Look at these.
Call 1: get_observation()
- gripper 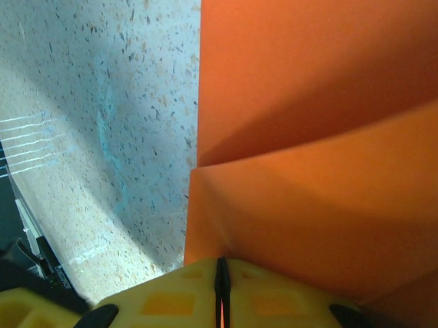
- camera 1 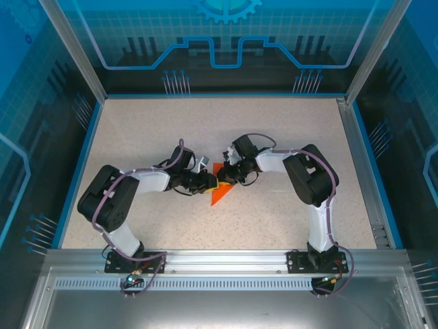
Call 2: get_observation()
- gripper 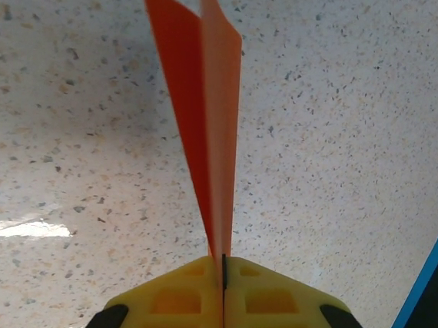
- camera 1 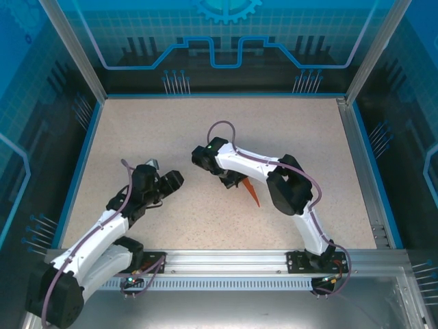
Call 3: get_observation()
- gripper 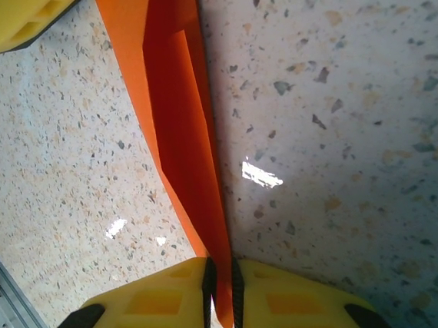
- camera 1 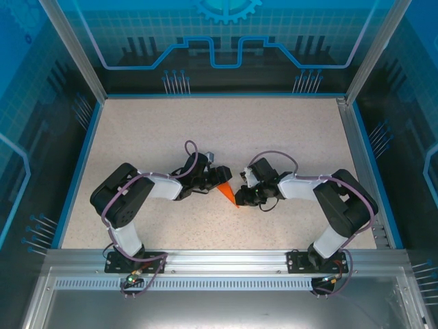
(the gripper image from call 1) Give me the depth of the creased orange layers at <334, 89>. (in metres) 0.053
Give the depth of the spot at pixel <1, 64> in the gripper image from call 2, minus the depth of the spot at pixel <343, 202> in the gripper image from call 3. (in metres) 0.032
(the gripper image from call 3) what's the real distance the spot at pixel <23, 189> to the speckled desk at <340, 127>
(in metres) 0.207
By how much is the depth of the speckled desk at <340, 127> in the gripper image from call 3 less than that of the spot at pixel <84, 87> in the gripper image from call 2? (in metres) 0.052
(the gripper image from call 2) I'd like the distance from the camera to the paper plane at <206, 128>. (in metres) 0.148
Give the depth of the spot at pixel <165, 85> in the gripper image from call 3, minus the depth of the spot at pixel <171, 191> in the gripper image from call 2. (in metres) -0.077
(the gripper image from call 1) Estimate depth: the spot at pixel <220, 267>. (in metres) 0.081
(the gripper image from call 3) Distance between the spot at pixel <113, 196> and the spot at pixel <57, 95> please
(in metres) 0.056
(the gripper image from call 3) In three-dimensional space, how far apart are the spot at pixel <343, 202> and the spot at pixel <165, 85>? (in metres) 0.053
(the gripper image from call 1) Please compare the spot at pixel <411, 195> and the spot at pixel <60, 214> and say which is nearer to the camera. spot at pixel <411, 195>
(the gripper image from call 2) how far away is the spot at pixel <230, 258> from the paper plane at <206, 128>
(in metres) 0.076
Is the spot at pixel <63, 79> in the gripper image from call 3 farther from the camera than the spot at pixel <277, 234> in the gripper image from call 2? no
